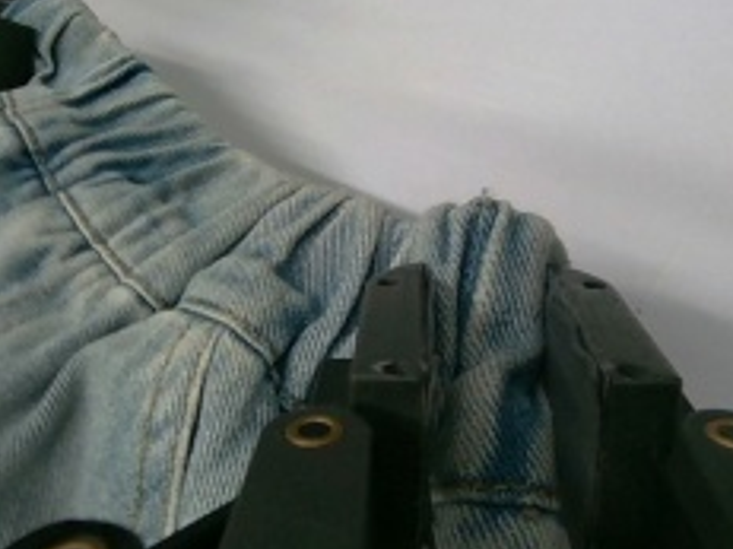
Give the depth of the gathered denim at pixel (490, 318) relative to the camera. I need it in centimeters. 11.7 cm
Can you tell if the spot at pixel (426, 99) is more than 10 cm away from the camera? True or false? True
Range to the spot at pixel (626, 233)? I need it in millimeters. 175 mm
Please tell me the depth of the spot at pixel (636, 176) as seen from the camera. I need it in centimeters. 18.1 cm
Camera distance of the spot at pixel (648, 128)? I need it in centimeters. 18.7 cm
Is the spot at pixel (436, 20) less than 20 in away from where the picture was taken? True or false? True
